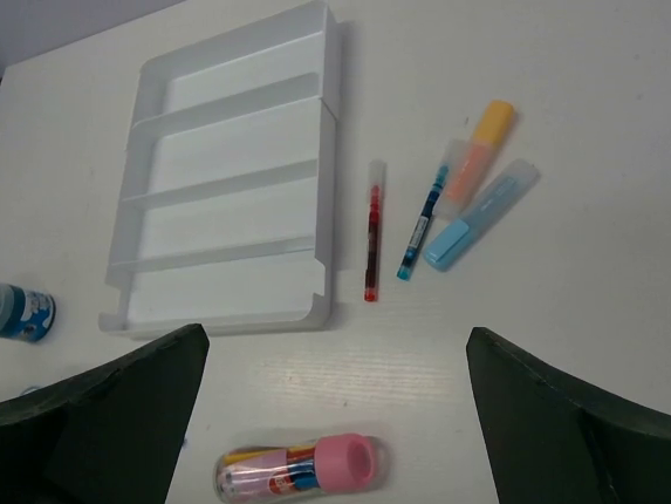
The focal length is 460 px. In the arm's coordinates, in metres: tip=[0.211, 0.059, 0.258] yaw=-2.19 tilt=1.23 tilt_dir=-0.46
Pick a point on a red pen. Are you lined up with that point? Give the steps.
Red pen: at (377, 169)
Going straight down, the gripper lands at: (470, 394)
Offset right in the picture ≈ -0.073 m
Offset up in the picture ≈ 0.218 m
Picture right, in the arm's axes = (cos(yaw), sin(yaw)) = (cos(-2.19), sin(-2.19)) = (-0.580, -0.814)
Picture up, in the arm's axes = (-sin(yaw), cos(yaw)) = (0.814, -0.580)
Move = offset right * picture right + offset up * picture up = -0.073 * (-0.580, -0.814) + 0.218 * (0.814, -0.580) = (0.220, -0.067) m
New position = tip + move = (0.211, 0.059) + (0.220, -0.067) = (0.431, -0.008) m
Distance to move = sqrt(0.220^2 + (-0.067)^2) = 0.230 m
Lined up (within 0.02 m)? 0.230 >= 0.02, so no
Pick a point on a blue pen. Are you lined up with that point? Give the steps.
Blue pen: at (457, 147)
Going straight down, the gripper lands at: (470, 394)
Offset right in the picture ≈ 0.006 m (measured parallel to the ground, though from here the point appears left of the landing spot)
Offset up in the picture ≈ 0.223 m
Picture right, in the arm's axes = (cos(yaw), sin(yaw)) = (cos(-2.19), sin(-2.19)) = (-0.580, -0.814)
Picture up, in the arm's axes = (-sin(yaw), cos(yaw)) = (0.814, -0.580)
Move = offset right * picture right + offset up * picture up = 0.006 * (-0.580, -0.814) + 0.223 * (0.814, -0.580) = (0.178, -0.134) m
New position = tip + move = (0.211, 0.059) + (0.178, -0.134) = (0.389, -0.075) m
Distance to move = sqrt(0.178^2 + (-0.134)^2) = 0.223 m
Lined up (within 0.02 m)? 0.223 >= 0.02, so no
